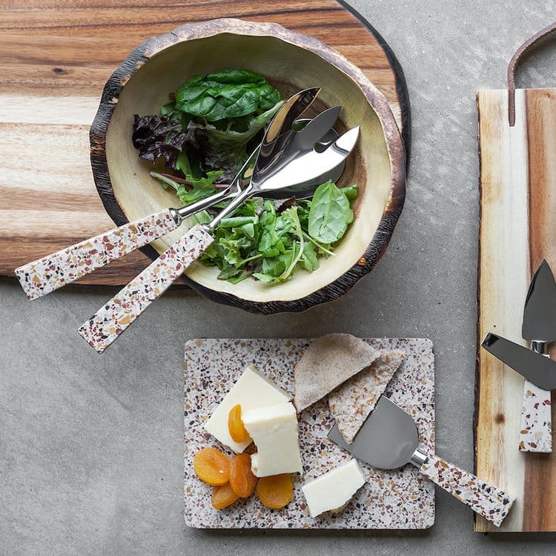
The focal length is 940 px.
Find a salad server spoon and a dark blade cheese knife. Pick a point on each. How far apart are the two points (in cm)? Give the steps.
Salad server spoon: at (168, 219), depth ~ 81.1 cm
Dark blade cheese knife: at (404, 449), depth ~ 89.8 cm
Offset in the image plane ~ 30.3 cm
Depth offset = 89.8 - 81.1 = 8.7 cm
Distance = sqrt(offset in the image plane**2 + depth offset**2) = sqrt(30.3**2 + 8.7**2) = 31.5 cm
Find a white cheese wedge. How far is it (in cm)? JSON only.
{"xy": [248, 399], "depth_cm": 89.8}
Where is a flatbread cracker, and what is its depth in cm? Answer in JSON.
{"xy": [362, 393], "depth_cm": 89.8}
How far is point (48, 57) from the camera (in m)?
0.89
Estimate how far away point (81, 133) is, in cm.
89.0
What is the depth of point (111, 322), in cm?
78.8
